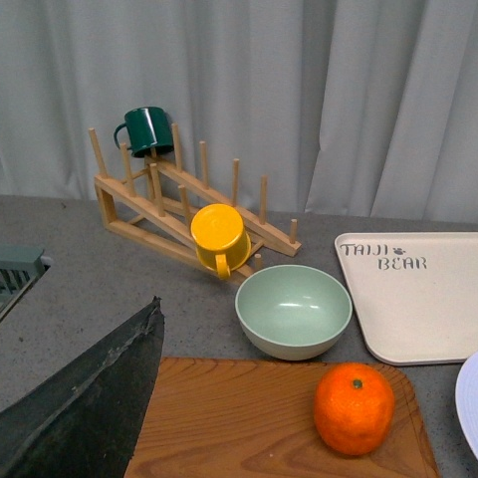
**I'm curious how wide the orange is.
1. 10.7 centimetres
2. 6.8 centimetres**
2

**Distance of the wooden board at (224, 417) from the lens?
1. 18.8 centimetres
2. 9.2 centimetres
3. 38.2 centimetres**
3

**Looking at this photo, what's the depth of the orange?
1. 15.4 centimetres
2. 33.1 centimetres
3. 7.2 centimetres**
2

